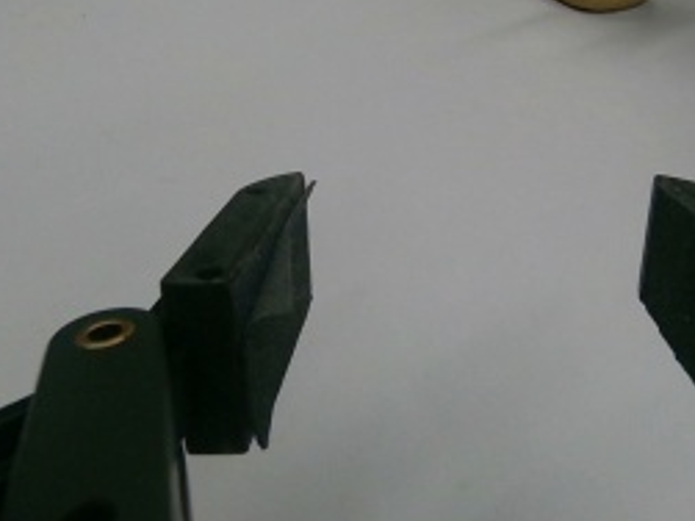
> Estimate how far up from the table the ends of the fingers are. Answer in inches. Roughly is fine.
The tips are 3 inches up.
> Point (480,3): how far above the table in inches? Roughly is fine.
Its height is 0 inches.
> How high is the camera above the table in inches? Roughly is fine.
The camera is at 6 inches.
